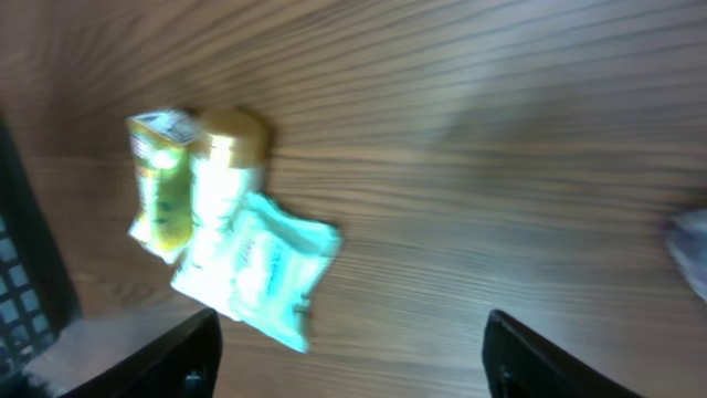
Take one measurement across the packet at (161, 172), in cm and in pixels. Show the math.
Real size ~ 13.2 cm
Endpoints: (161, 110), (163, 259)
Apparent size = sqrt((163 - 161)**2 + (259 - 110)**2) = 149 px
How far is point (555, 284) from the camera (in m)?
0.228
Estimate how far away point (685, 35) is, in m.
0.169
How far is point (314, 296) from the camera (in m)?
0.319
